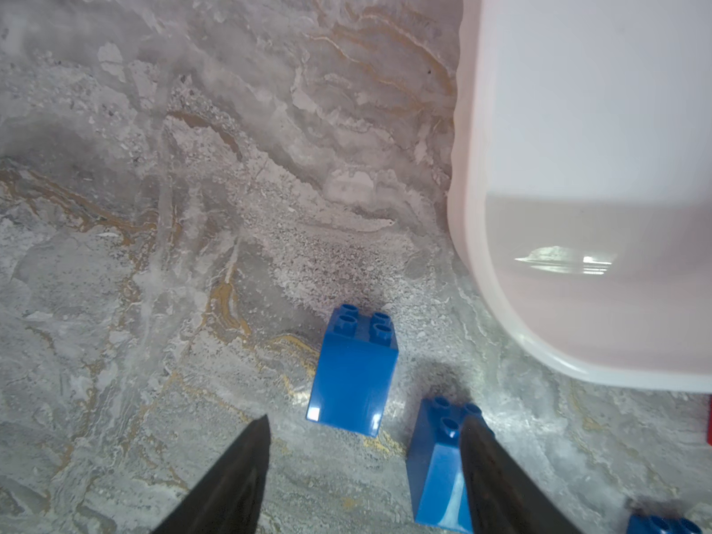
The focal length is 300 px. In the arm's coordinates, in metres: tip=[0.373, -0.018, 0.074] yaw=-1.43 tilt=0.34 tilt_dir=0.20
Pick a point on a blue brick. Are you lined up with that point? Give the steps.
Blue brick: pixel (353, 374)
Spot straight below the gripper: (363, 381)
Gap right in the picture ≈ -0.005 m
Gap up in the picture ≈ 0.003 m
Picture right, in the arm's axes = (cos(yaw), sin(yaw)) = (cos(-1.43), sin(-1.43)) = (0.140, -0.990)
Picture up, in the arm's axes = (-sin(yaw), cos(yaw)) = (0.990, 0.140)
Move = gap right × picture right + gap up × picture up = -0.005 × (0.140, -0.990) + 0.003 × (0.990, 0.140) = (0.002, 0.005) m
New position = tip + move = (0.373, -0.018) + (0.002, 0.005) = (0.375, -0.013) m
Length of the move = √(0.002² + 0.005²) = 0.005 m
Lined up (within 0.02 m)? 0.005 < 0.02, so yes
